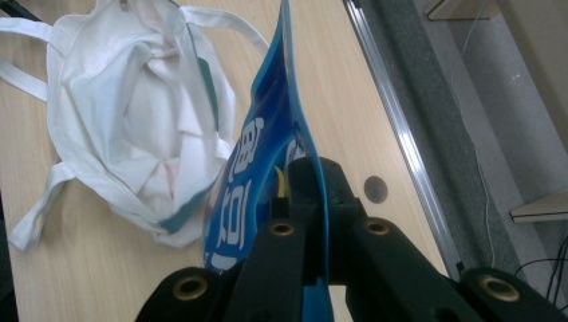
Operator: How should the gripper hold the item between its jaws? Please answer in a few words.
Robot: Gently, without crushing it.
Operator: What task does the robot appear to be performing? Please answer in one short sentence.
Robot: The gripper appears to be moving a packet to or from a fabric bag.
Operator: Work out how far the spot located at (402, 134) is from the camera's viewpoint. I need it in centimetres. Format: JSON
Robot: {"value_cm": 55.6}
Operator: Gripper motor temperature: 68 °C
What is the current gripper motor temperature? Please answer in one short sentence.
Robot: The gripper motor temperature is 68 °C.
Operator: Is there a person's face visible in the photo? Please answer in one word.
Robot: No
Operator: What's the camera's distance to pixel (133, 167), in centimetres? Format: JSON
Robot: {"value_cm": 34.5}
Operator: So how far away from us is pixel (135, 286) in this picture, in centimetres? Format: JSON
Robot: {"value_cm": 36.8}
